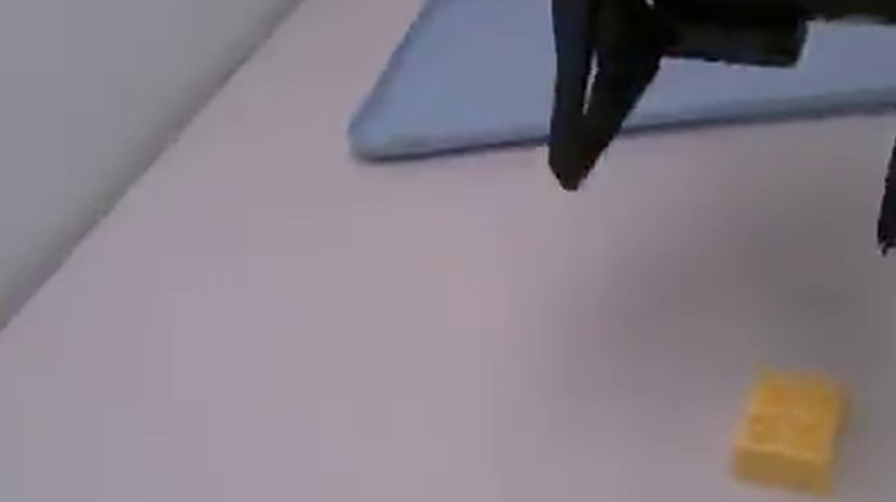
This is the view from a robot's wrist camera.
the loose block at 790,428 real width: 1.4 inches.
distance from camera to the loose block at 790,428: 12.2 inches.
